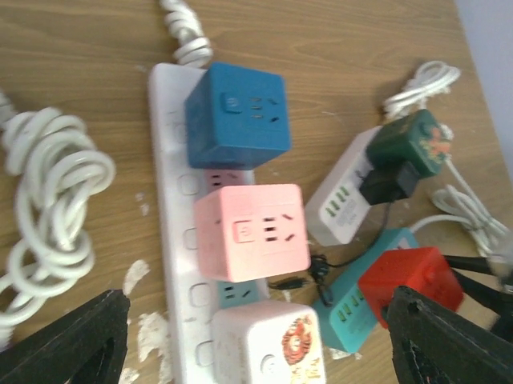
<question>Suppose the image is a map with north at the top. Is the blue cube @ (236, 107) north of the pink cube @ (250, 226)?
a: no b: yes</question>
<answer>b</answer>
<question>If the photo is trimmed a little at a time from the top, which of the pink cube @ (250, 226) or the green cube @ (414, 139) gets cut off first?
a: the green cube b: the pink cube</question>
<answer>a</answer>
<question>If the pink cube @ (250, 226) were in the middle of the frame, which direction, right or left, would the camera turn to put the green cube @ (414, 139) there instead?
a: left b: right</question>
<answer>b</answer>
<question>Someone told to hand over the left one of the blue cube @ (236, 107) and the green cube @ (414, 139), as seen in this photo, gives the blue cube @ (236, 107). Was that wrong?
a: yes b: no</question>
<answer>b</answer>
